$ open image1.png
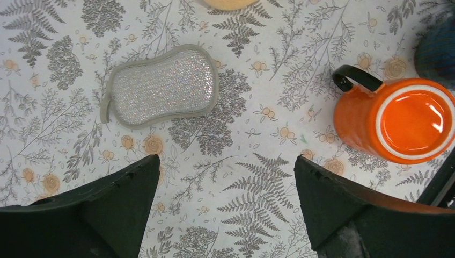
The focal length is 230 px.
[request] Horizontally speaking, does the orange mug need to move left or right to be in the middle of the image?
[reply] Left
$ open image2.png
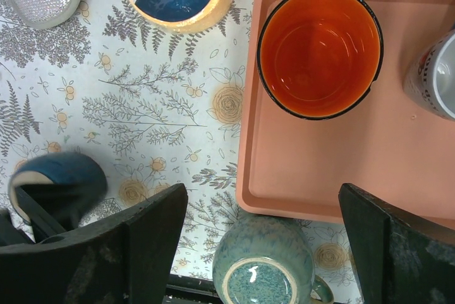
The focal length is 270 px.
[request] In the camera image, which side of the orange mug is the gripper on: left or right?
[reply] Left
